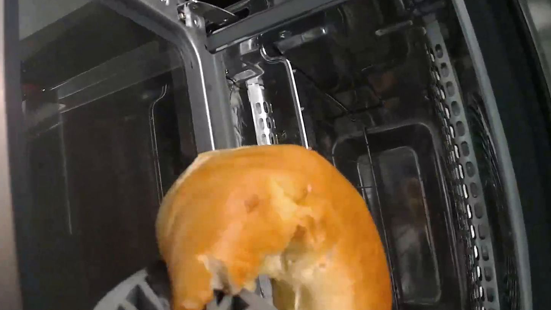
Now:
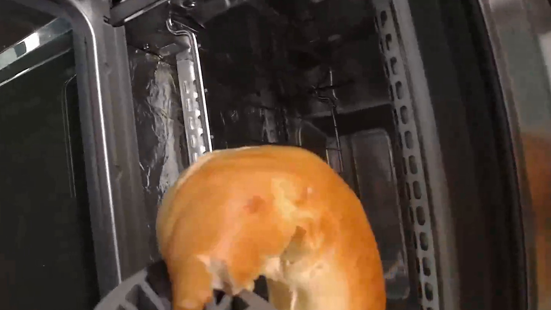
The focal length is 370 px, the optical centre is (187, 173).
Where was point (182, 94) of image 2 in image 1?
[253, 113]
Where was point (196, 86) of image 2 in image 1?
[265, 108]
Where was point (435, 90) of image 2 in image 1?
[501, 107]
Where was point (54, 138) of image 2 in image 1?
[145, 152]
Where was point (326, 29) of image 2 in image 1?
[377, 59]
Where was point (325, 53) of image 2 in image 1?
[368, 81]
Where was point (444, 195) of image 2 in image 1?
[512, 187]
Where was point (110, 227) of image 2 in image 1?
hidden
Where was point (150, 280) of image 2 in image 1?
on the gripper
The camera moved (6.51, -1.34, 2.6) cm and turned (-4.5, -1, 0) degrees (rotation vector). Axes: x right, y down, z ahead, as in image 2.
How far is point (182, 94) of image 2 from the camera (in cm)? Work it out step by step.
Match in image 1: (253, 113)
Lens distortion: small
Corrected for the turn = (253, 113) rotated by (4.5, 1, 0) degrees = (261, 82)
Shift in x = 261 - 182 = 79 px
Pixels from centre = 261 - 187 = 74 px
Depth = (focal length · move right - pixels from centre · move ahead) / shift = (370 · 6.51 - 74 · 2.6) / 79 = (2408.7 - 192.4) / 79 = 2216.3 / 79 = 28.1 cm
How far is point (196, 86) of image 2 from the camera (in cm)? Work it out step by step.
Match in image 1: (265, 108)
Lens distortion: small
Corrected for the turn = (265, 108) rotated by (4.5, 1, 0) degrees = (273, 77)
Shift in x = 273 - 196 = 77 px
Pixels from centre = 273 - 187 = 86 px
Depth = (focal length · move right - pixels from centre · move ahead) / shift = (370 · 6.51 - 86 · 2.6) / 77 = (2408.7 - 223.6) / 77 = 2185.1 / 77 = 28.4 cm
